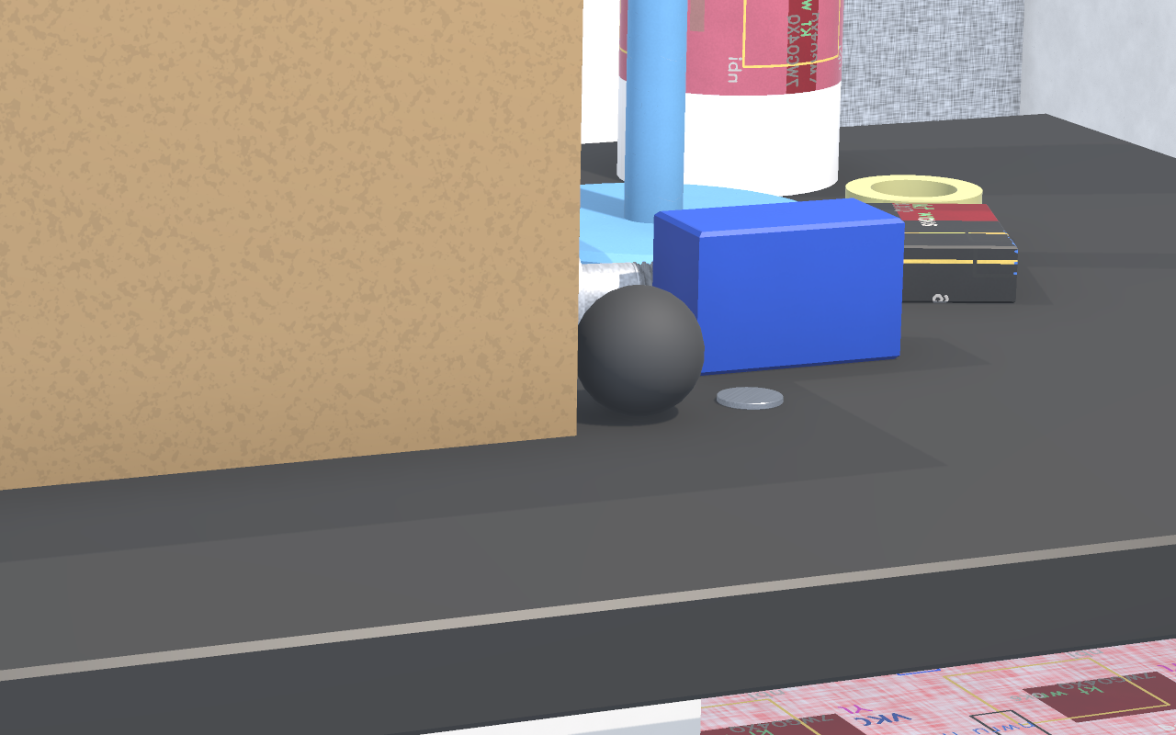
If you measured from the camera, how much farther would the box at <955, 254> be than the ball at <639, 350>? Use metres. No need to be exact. 0.17m
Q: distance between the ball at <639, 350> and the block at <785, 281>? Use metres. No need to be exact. 0.09m
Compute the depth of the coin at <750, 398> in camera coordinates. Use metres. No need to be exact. 1.18m
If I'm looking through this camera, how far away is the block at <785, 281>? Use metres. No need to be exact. 1.22m
